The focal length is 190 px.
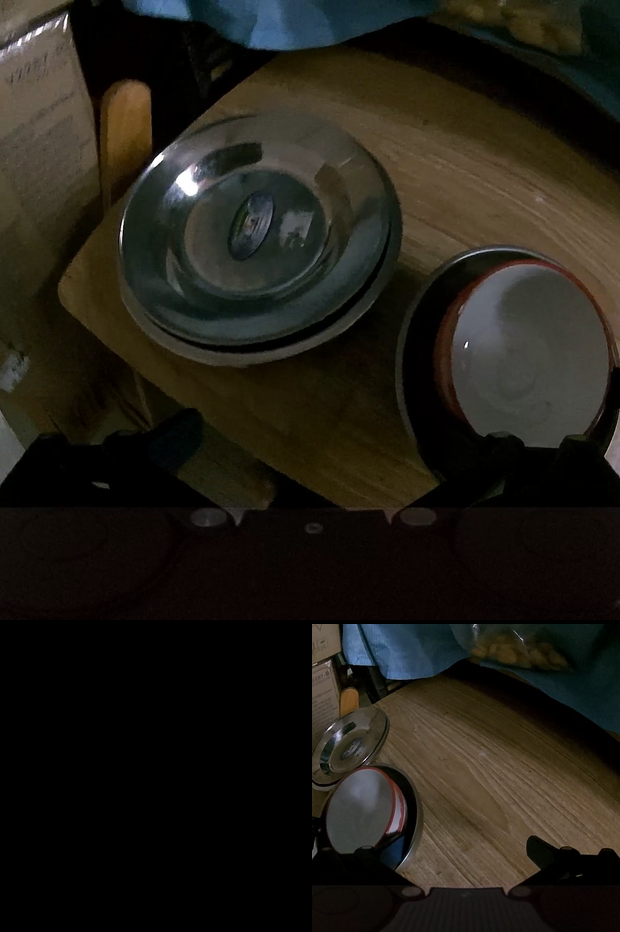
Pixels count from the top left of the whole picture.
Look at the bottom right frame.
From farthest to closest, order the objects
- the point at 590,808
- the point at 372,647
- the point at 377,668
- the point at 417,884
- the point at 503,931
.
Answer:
the point at 377,668 → the point at 372,647 → the point at 590,808 → the point at 417,884 → the point at 503,931

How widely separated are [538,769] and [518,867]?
0.390 feet

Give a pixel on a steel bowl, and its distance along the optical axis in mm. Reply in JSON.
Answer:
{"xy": [414, 819], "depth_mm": 141}

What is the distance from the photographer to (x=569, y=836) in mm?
164

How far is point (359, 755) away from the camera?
25.1 centimetres

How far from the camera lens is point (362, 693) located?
14.11 inches

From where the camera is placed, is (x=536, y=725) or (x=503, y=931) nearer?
(x=503, y=931)

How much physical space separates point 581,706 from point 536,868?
19.2 cm

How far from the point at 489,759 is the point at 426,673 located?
251 mm

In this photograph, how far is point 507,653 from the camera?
0.218 meters

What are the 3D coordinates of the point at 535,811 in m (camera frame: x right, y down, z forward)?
(0.074, 0.034, 0.185)

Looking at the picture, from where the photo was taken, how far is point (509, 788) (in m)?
0.203

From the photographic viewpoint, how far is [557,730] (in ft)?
0.818

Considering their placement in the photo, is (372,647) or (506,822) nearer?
(506,822)

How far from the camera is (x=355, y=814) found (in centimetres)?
14.1

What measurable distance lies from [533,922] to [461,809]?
0.526 ft

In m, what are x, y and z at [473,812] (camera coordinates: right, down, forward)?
(0.008, 0.036, 0.191)

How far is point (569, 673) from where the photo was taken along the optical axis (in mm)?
210
